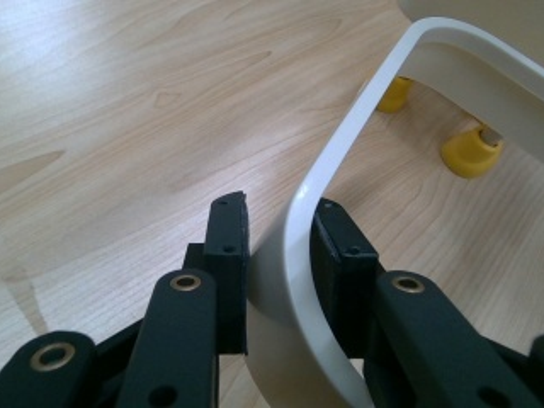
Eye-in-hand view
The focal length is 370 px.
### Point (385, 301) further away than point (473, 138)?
No

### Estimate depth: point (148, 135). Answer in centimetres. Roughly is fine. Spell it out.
Twenty-two centimetres

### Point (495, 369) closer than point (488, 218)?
Yes

